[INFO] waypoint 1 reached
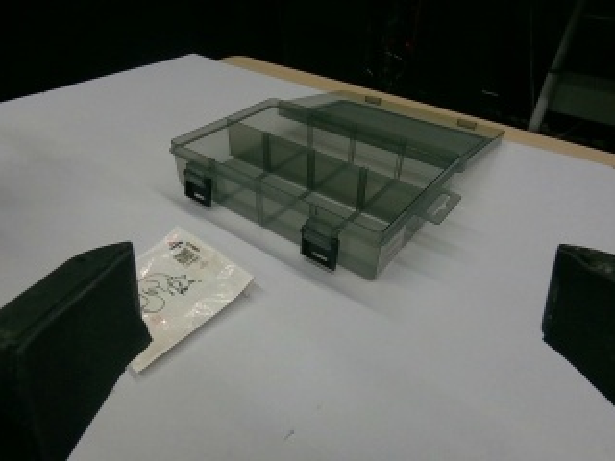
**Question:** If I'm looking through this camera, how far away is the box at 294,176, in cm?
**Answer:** 35.9 centimeters

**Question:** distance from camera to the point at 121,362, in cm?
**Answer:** 7.5 centimeters

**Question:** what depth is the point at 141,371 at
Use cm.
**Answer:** 21.6 centimeters

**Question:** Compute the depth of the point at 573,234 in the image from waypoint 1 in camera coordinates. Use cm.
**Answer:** 31.8 centimeters

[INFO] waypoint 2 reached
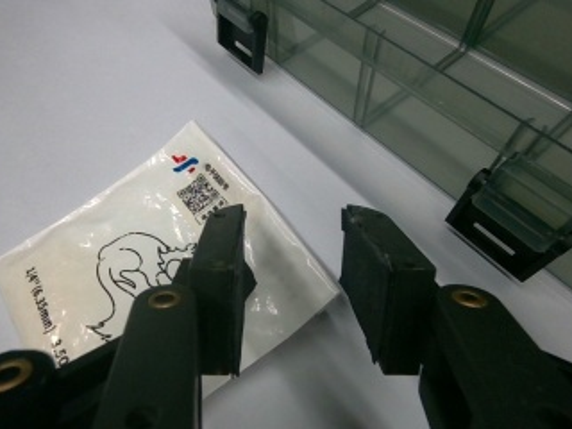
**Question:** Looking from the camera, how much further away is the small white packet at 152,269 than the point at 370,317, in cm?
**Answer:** 3.6 centimeters

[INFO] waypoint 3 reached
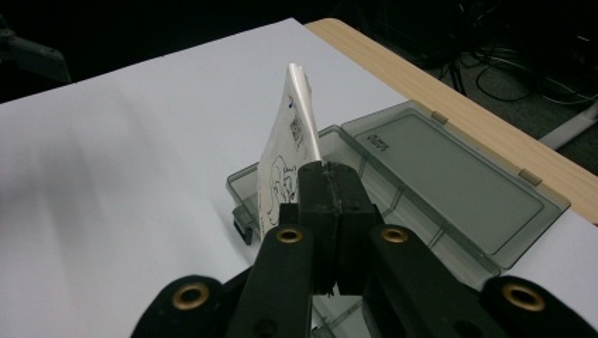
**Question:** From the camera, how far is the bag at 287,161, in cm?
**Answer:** 14.0 centimeters

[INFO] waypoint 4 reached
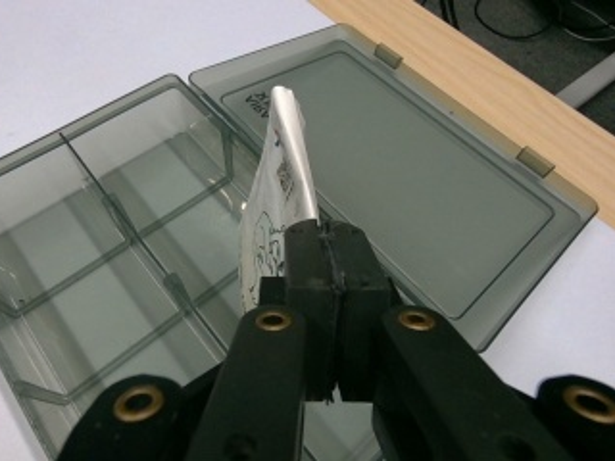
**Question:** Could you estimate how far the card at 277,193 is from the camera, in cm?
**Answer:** 12.4 centimeters

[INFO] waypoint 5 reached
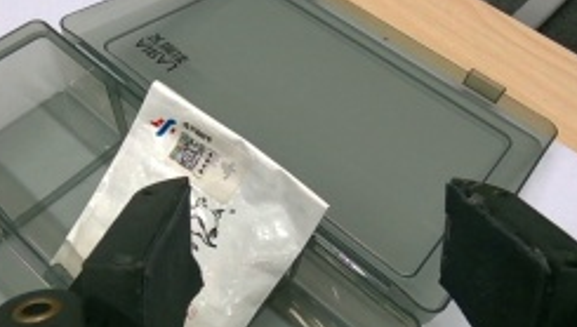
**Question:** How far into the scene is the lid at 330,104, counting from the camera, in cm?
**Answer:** 24.8 centimeters

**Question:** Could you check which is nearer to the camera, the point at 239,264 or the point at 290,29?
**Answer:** the point at 239,264

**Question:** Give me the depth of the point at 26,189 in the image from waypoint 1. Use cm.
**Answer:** 35.1 centimeters

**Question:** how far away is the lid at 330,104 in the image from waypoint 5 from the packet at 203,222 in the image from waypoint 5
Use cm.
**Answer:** 10.0 centimeters

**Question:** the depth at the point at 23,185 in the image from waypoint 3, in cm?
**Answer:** 32.3 centimeters

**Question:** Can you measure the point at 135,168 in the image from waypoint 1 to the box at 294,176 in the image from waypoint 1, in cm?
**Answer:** 15.1 centimeters

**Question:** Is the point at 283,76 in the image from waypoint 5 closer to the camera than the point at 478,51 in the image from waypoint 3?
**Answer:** yes

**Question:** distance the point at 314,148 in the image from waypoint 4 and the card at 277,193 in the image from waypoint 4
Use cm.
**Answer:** 12.4 centimeters

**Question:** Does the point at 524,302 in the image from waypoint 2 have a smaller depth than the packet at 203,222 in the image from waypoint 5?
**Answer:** yes

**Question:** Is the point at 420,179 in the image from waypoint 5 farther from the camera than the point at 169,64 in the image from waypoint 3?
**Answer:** no

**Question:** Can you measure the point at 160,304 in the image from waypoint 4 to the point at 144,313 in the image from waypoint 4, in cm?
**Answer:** 0.8 centimeters

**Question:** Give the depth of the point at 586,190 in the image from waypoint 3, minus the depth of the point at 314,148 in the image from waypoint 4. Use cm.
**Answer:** 10.1 centimeters

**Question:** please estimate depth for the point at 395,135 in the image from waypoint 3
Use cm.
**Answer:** 34.9 centimeters

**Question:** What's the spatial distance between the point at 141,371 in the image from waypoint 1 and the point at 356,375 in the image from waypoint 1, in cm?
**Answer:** 11.2 centimeters

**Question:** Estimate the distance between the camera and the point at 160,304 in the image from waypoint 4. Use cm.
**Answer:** 19.4 centimeters

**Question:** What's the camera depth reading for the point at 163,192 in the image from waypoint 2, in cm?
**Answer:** 12.8 centimeters

